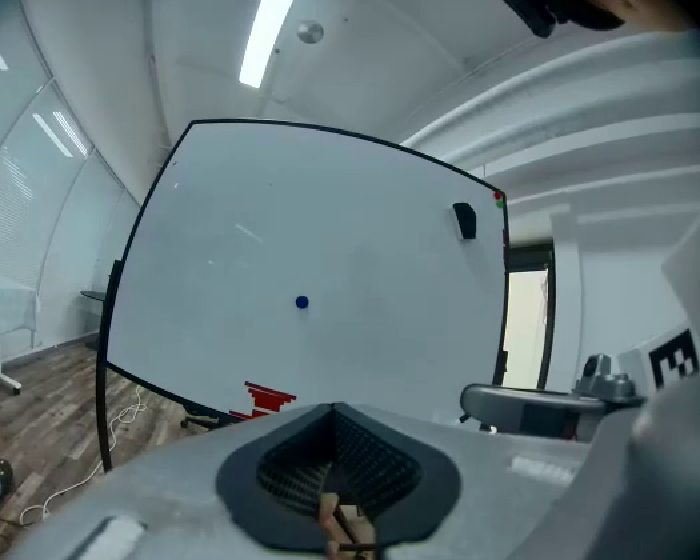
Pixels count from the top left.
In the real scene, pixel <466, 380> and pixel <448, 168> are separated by 67.9cm, point to point.
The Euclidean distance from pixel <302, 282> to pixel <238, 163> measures 42.7cm.
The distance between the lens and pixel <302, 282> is 47.4cm.
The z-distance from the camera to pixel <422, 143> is 84.6cm.
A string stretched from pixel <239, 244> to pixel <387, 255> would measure 38.4cm.
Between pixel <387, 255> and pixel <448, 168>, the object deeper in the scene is pixel <448, 168>.
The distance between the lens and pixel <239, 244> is 46.6cm.
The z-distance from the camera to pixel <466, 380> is 49.8cm.
